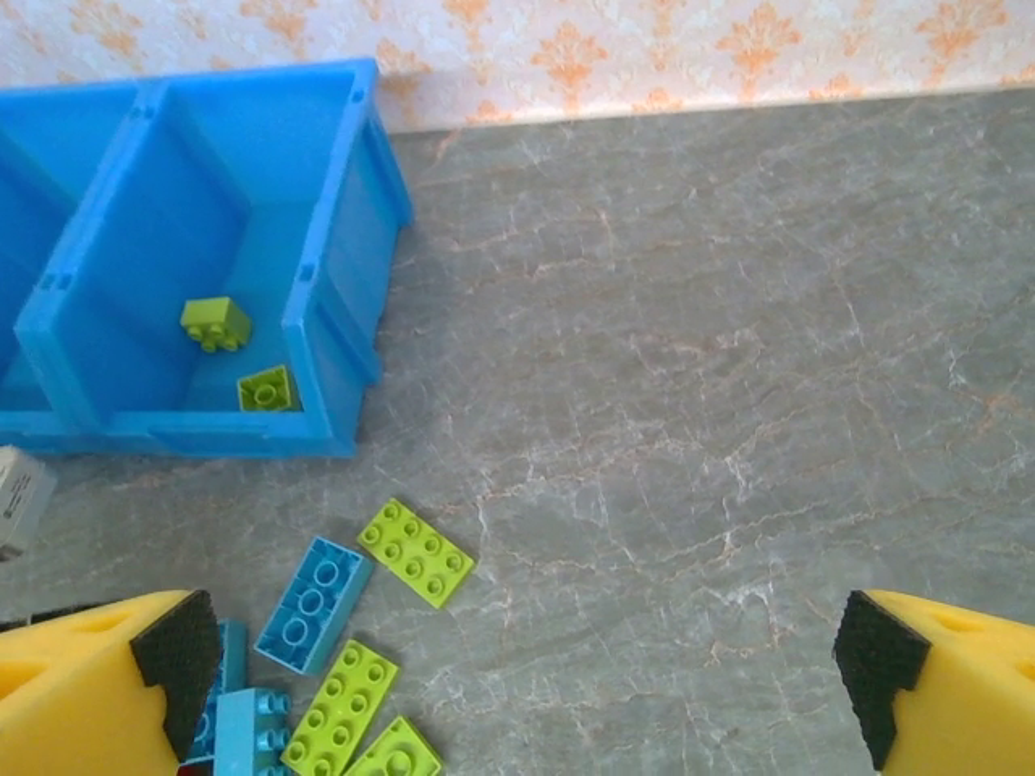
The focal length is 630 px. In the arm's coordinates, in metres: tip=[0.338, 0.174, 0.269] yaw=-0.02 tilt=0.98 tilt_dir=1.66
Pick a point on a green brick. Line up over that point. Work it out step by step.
Green brick: pixel (416, 552)
Going straight down, the gripper lands at: (606, 702)
Offset right in the picture ≈ -0.100 m
Offset up in the picture ≈ 0.076 m
Picture right, in the arm's axes = (cos(yaw), sin(yaw)) = (cos(-0.02), sin(-0.02)) = (1.000, -0.020)
Picture up, in the arm's axes = (-sin(yaw), cos(yaw)) = (0.020, 1.000)
Move = offset right × picture right + offset up × picture up = -0.100 × (1.000, -0.020) + 0.076 × (0.020, 1.000) = (-0.098, 0.078) m
Goal = tip + move = (0.338, 0.174) + (-0.098, 0.078) = (0.240, 0.252) m
Length of the move = √((-0.098)² + 0.078²) = 0.125 m
Lined up before moving (within 0.02 m)? 0.125 ≥ 0.02, so no
